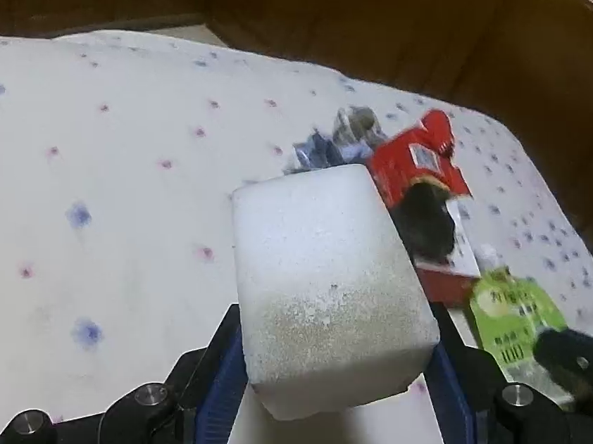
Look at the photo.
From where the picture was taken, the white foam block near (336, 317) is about 102 millimeters away.
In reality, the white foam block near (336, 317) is 46 millimeters wide.
